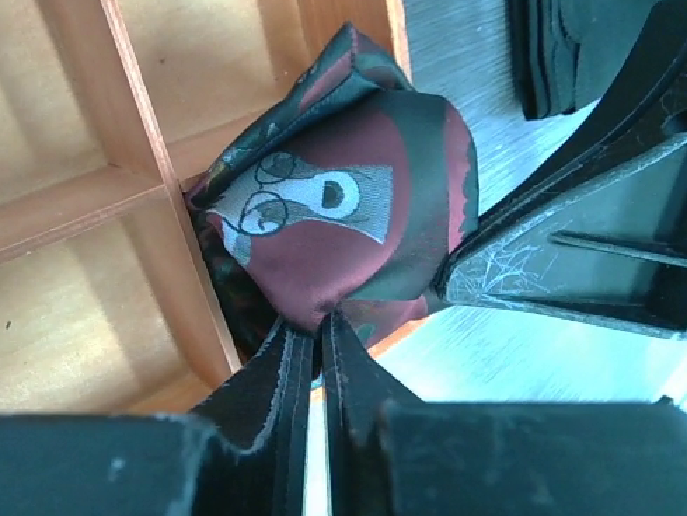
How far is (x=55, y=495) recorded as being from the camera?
0.031 meters

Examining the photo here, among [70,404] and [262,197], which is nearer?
[262,197]

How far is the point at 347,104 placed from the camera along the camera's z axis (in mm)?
141

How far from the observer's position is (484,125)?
28.6cm

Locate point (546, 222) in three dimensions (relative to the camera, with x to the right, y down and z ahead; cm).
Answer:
(5.8, -1.0, 15.9)

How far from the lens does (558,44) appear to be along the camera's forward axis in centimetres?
28.7

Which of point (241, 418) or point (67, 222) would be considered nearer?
point (241, 418)

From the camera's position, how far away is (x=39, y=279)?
0.162m

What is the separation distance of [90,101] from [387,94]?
84mm

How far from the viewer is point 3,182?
0.149 m

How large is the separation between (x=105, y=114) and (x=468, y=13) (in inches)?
7.17

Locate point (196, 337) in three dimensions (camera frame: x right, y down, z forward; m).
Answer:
(-0.047, 0.025, 0.174)

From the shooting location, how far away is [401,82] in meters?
0.147

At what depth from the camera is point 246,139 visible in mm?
133

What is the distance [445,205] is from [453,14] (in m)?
0.144

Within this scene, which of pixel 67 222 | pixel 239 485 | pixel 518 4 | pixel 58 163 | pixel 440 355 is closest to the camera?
pixel 239 485

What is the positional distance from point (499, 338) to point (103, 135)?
27.1 centimetres

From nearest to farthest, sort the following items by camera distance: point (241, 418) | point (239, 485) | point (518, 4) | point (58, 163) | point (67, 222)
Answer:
point (239, 485) < point (241, 418) < point (67, 222) < point (58, 163) < point (518, 4)

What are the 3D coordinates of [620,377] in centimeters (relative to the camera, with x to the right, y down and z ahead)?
(25.5, 11.0, 51.2)

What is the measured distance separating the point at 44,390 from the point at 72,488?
0.536 ft

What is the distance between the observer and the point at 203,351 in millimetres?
176

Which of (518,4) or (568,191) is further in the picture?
(518,4)

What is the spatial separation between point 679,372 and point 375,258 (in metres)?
0.634
